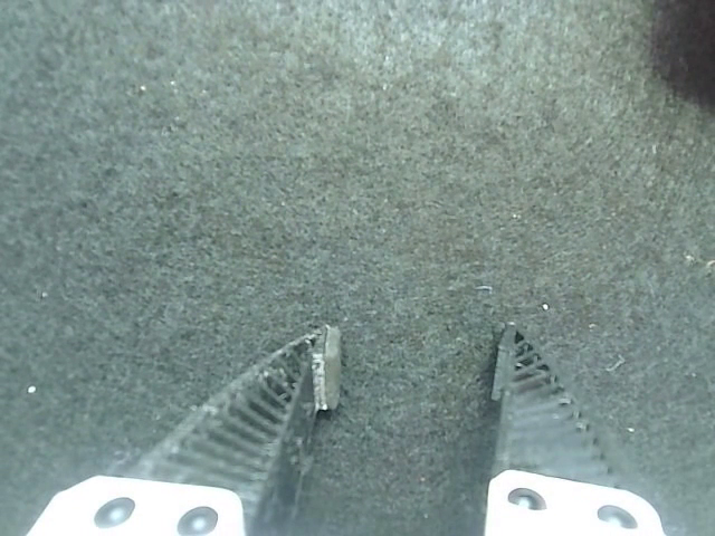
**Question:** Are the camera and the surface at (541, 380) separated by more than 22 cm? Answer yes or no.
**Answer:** No

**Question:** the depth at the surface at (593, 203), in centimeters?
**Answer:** 11.7 cm

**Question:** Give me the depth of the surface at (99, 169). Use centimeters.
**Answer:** 11.6 cm

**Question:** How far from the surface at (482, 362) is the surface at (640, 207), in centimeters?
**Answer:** 5.1 cm

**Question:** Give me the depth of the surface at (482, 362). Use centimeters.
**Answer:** 11.7 cm

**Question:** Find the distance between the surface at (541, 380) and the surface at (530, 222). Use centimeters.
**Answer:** 3.6 cm

